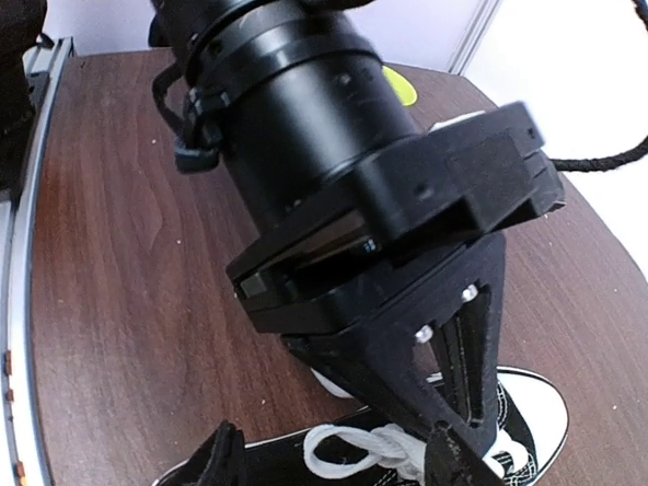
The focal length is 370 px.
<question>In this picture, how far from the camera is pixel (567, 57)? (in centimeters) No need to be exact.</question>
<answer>The camera is separated from pixel (567, 57) by 51 cm.</answer>
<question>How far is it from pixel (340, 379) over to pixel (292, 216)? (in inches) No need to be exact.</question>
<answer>In the real scene, pixel (340, 379) and pixel (292, 216) are separated by 2 in, point to point.</answer>
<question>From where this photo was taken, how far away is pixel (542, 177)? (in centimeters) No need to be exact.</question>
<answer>From the viewpoint of this photo, pixel (542, 177) is 8 cm away.</answer>
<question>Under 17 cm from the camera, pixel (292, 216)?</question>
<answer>yes</answer>
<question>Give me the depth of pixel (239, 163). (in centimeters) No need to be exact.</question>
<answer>Pixel (239, 163) sits 10 cm from the camera.</answer>
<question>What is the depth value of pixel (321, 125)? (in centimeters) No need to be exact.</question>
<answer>Along the camera's viewing axis, pixel (321, 125) is 9 cm out.</answer>
